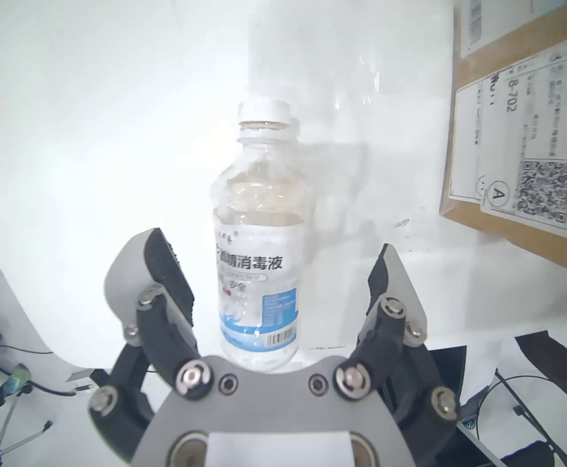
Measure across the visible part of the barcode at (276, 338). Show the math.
Actual size ≈ 1.8 cm
Edges: (266, 342), (293, 333)
Size in pixels = √((293 - 266)² + (342 - 333)²) = 28 px
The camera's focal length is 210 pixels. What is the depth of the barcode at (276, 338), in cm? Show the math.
Distance = focal length · actual size / size in pixels = 210 · 1.8 / 28 = 13.5 cm
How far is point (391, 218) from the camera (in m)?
0.178
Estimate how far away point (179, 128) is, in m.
0.165
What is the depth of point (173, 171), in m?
0.177
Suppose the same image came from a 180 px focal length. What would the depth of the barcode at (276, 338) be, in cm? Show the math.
Distance = focal length · actual size / size in pixels = 180 · 1.8 / 28 = 11.6 cm
